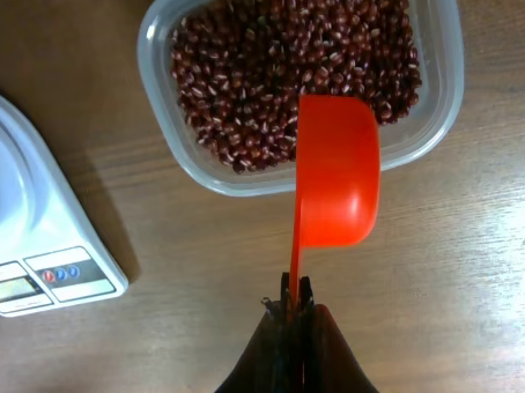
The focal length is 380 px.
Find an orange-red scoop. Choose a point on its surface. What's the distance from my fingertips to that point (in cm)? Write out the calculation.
Where the fingertips would meet: pixel (303, 321), depth ≈ 9.5 cm
Orange-red scoop: pixel (337, 200), depth ≈ 10.9 cm
Ahead = object depth - fingertip depth = 10.9 - 9.5 = 1.4 cm
Right of the fingertips ≈ 1.0 cm
Down from the fingertips ≈ -3.0 cm
Straight-line distance = √(ahead² + right² + down²) = √(1.4² + 1.0² + (-3.0)²) = 3.5 cm
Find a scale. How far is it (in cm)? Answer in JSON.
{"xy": [38, 266], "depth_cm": 33.5}
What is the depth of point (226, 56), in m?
0.205
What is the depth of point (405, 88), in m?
0.216
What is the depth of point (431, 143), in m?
0.194
